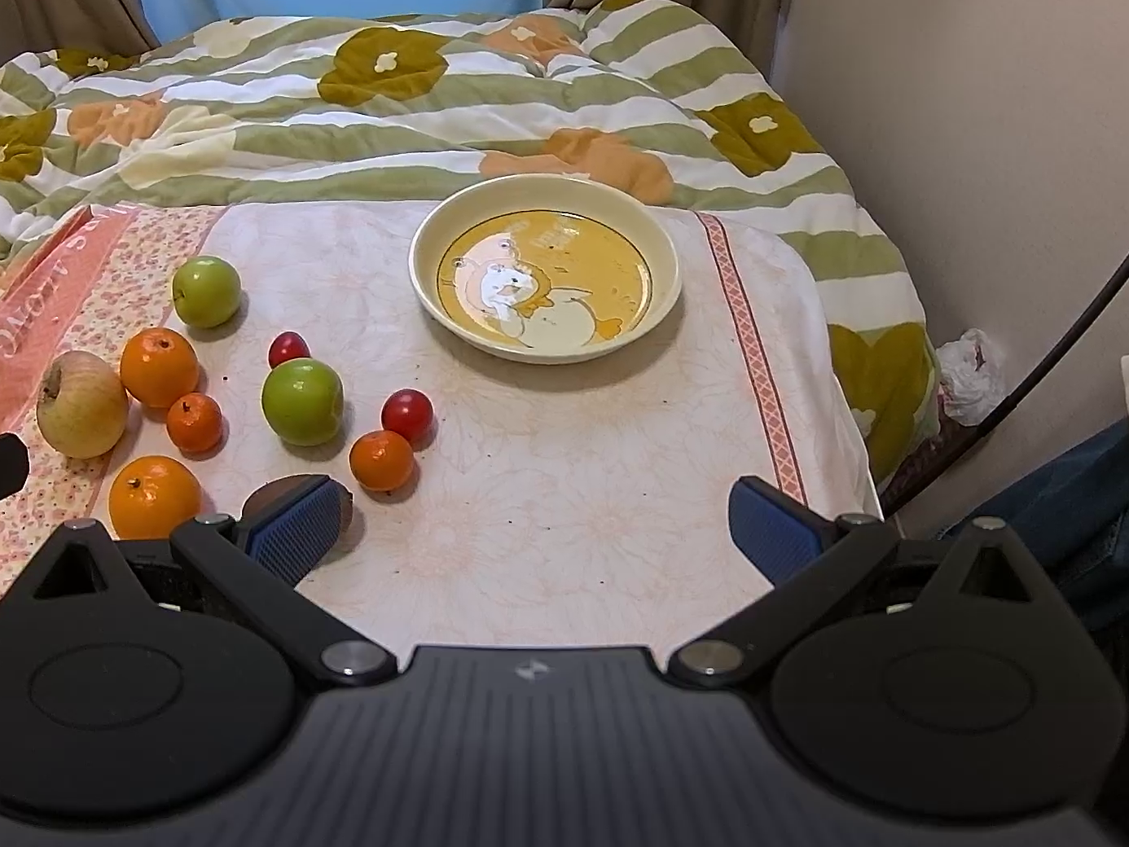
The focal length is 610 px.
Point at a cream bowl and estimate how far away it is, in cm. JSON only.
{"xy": [509, 195], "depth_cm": 50.3}
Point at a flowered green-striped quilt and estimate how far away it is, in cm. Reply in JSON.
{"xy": [631, 95], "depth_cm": 96.3}
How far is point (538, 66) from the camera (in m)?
1.088
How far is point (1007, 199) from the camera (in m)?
0.703
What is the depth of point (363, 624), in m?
0.291
